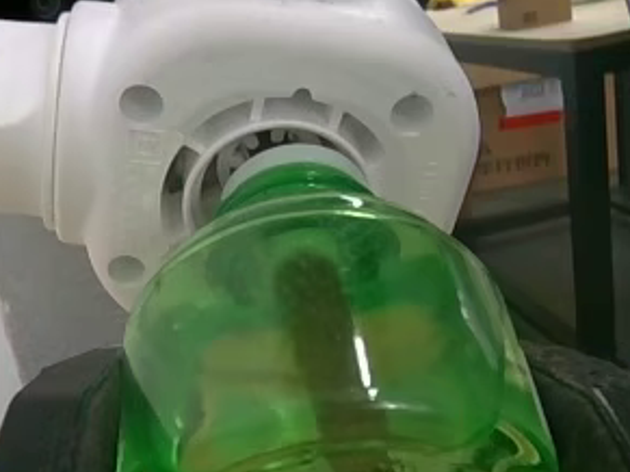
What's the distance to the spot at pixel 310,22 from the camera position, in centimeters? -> 11.4 cm
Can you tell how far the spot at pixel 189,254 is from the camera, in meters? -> 0.089 m
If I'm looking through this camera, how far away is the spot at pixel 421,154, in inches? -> 4.9 in
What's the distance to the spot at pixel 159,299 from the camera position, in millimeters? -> 87 mm
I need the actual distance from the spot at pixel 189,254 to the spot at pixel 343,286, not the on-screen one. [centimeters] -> 1.7 cm
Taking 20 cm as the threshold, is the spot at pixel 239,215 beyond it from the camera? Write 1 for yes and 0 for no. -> 0
